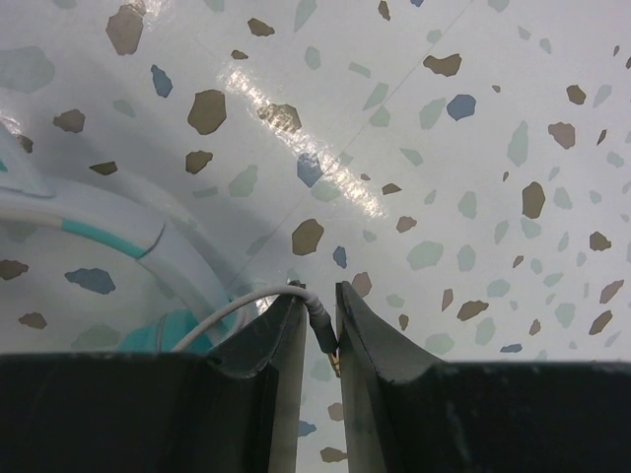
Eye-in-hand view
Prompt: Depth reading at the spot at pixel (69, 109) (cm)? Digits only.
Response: 14.8

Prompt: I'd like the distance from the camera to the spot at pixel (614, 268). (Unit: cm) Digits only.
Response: 24.8

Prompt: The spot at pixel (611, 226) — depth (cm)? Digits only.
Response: 23.6

